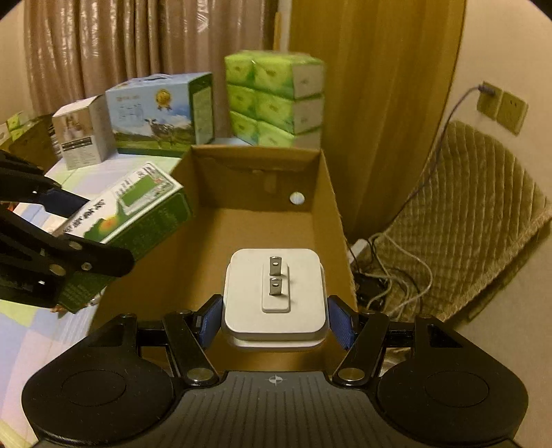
Operator: What is the Euclidean distance between the white plug at 274,292 and the surface at 165,276? [centimeters]
Robot: 24.5 centimetres
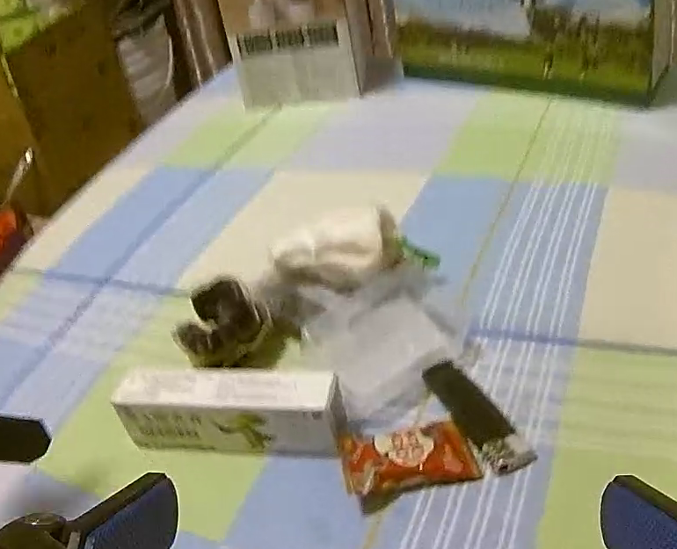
Operator: What is the Euclidean distance between the surface at 275,413 and the surface at 409,18? [centimeters]
Robot: 49.7 centimetres
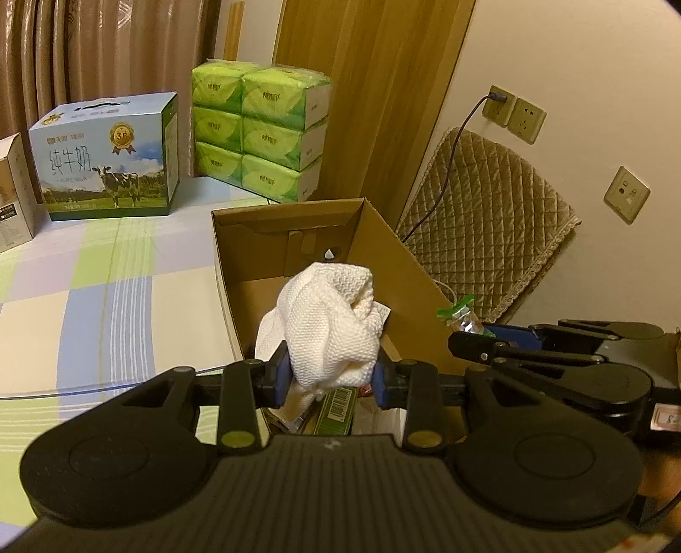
Operator: What is the Euclidean distance between the green barcoded pack at 339,405 and the checked tablecloth at 84,289? [centimeters]
Robot: 41.1 centimetres
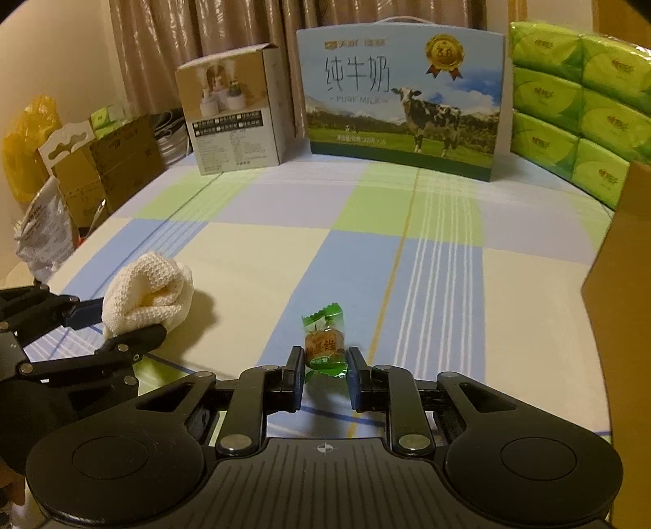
Operator: What is the Euclidean distance between the green-wrapped candy at 326,342 and the blue milk carton box at 403,101? [centimeters]
Robot: 33.8 centimetres
